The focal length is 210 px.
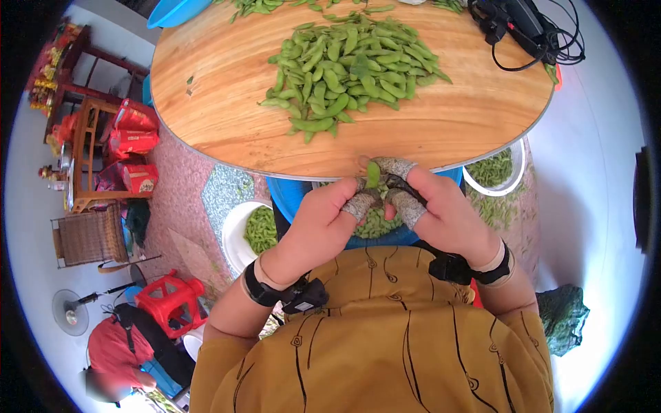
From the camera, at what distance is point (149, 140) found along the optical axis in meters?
1.157

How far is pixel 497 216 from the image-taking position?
89.1 centimetres

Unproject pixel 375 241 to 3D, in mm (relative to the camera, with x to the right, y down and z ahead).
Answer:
(98, 85, 425)

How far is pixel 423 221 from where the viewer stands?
7.27 inches

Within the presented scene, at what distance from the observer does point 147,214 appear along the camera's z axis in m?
1.286

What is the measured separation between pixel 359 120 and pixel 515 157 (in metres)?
0.954

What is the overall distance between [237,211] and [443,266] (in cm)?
73.3

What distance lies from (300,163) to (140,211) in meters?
1.888

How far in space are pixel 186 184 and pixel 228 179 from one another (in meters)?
0.378

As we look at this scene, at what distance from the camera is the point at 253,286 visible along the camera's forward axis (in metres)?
0.219

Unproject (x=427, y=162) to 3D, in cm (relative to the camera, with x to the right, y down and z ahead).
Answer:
(12.7, -4.9, 24.7)

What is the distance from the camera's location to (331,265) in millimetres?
366

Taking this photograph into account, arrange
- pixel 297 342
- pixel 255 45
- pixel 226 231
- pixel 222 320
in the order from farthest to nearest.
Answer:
pixel 226 231 → pixel 255 45 → pixel 222 320 → pixel 297 342

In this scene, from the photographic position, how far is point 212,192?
1164mm

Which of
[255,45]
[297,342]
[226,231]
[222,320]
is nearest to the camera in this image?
[297,342]

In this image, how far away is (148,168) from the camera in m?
1.206

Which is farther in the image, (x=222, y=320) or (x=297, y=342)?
(x=222, y=320)

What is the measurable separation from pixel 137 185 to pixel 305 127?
63.87 inches

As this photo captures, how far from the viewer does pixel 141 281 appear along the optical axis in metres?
1.426

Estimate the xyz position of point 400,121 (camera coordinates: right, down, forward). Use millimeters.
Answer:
(95, -103, 252)

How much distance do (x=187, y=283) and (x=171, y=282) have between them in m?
0.201

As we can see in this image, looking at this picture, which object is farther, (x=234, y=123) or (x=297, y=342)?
(x=234, y=123)
